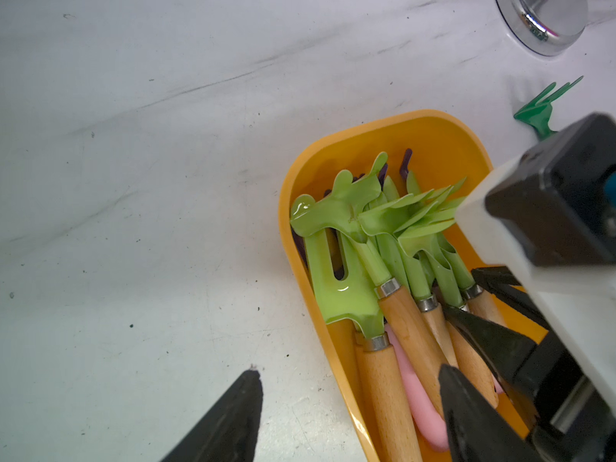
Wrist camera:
closest between pixel column 598, row 54 and pixel column 558, row 174: Pixel column 558, row 174.
estimated depth of pixel column 238, row 31: 220 millimeters.
pixel column 238, row 86 depth estimate: 214 millimeters.
more remote of pixel column 413, row 390 and pixel column 37, row 58: Pixel column 37, row 58.
camera depth of pixel column 153, row 62: 204 millimeters.
pixel column 558, row 174 ↔ pixel column 37, row 58 distance: 288 millimeters.
